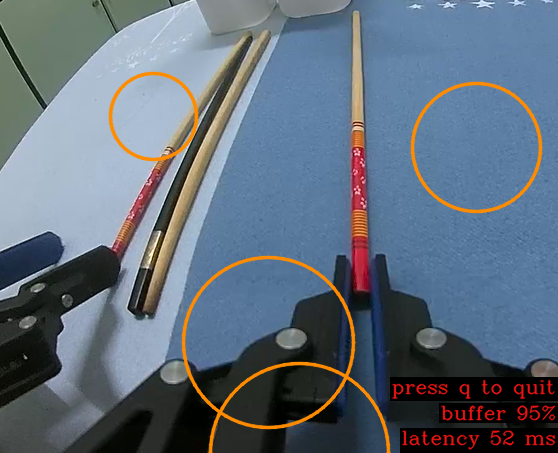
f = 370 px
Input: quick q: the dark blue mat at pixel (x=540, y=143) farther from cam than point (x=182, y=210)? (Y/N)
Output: N.
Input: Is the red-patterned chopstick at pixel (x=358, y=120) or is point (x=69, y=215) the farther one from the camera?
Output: point (x=69, y=215)
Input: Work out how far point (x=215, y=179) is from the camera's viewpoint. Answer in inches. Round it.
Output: 7
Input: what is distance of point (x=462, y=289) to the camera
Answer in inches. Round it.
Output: 4
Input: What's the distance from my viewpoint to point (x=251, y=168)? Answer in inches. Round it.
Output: 7
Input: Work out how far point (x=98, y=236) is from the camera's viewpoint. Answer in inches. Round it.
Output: 8
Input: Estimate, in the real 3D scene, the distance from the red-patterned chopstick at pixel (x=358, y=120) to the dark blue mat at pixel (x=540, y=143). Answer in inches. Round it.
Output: 4
